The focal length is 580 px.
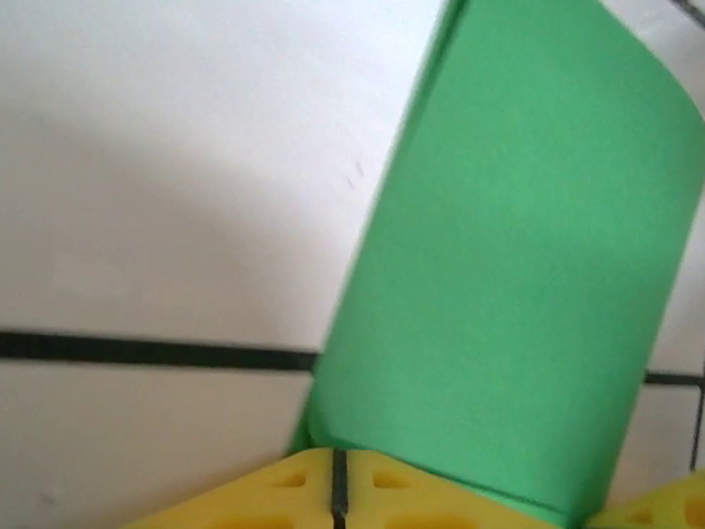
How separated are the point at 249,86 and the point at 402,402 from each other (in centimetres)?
6.0

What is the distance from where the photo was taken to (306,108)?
8.9 centimetres

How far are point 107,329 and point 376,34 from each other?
6.3 centimetres

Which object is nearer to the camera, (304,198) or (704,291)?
(304,198)

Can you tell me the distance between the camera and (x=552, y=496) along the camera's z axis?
0.442ft

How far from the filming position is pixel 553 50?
0.405 feet

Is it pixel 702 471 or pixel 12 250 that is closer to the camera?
pixel 12 250

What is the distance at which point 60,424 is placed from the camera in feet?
0.232

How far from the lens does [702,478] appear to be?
0.143 meters

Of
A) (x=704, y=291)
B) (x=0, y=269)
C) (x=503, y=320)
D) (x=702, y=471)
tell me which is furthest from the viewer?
(x=704, y=291)

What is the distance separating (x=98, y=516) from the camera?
0.074m

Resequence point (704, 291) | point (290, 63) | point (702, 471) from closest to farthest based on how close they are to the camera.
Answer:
1. point (290, 63)
2. point (702, 471)
3. point (704, 291)

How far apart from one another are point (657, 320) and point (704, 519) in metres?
0.049

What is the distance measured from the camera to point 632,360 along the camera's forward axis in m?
0.152

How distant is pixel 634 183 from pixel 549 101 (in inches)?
1.52

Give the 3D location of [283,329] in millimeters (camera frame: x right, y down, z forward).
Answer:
(-11, 10, 89)

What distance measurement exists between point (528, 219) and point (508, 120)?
2.1 centimetres

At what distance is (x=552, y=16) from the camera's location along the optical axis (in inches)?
4.81

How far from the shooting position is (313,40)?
0.292 feet

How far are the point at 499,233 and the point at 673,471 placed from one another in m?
0.107

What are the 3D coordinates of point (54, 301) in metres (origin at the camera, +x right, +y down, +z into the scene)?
(-0.037, 0.005, 0.069)

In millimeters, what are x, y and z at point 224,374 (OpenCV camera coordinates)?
(-19, 16, 84)
